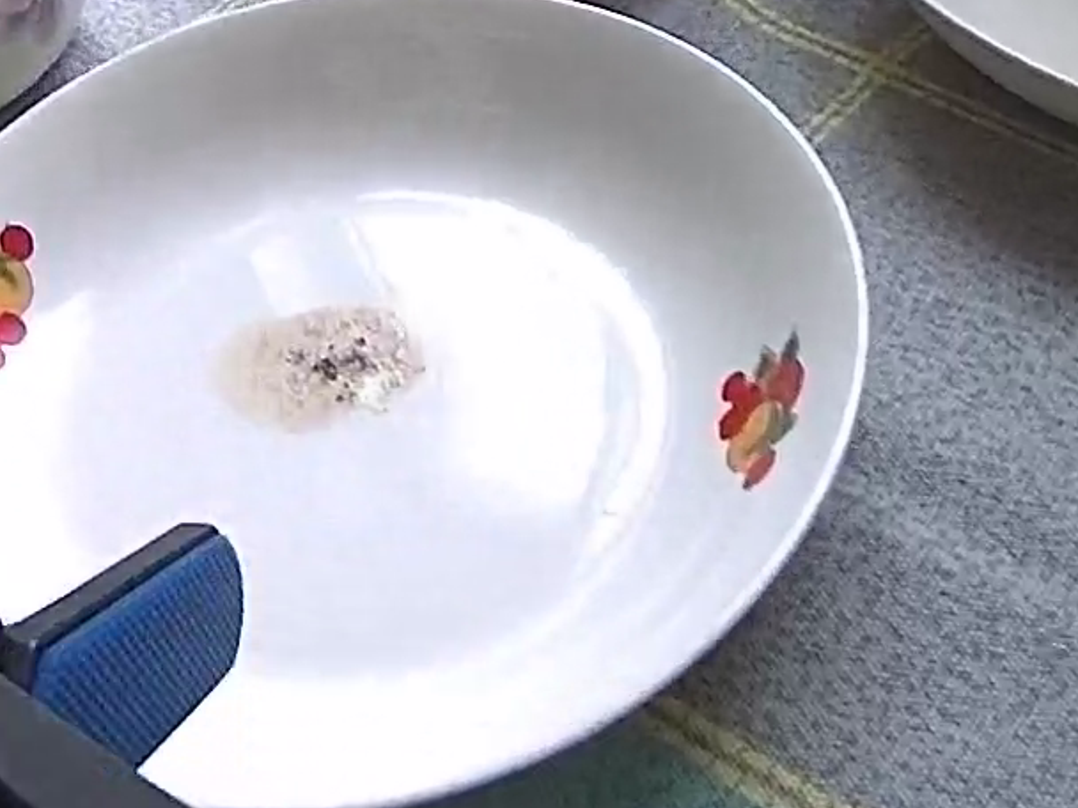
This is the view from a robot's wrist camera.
Prompt: Suppose the picture is rotated 270 degrees counterclockwise. Is the brown stain then in the bottom or top half? Answer in JSON.
Response: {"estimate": "top"}

Prompt: In a right-to-left scan of the image, is the brown stain met after or before the midpoint? Answer in JSON.
Response: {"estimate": "after"}

